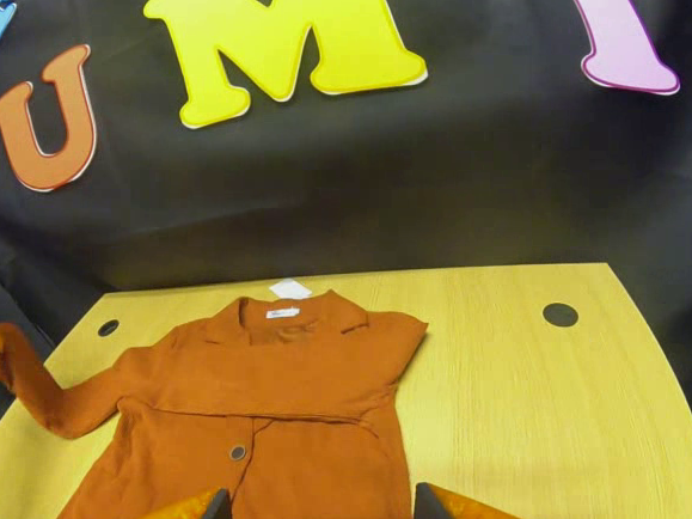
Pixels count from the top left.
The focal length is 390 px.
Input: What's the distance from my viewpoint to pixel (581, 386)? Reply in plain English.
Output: 15.2 inches.
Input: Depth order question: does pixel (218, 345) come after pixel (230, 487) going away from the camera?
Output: yes
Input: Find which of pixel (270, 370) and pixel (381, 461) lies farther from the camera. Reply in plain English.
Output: Pixel (270, 370) is deeper.
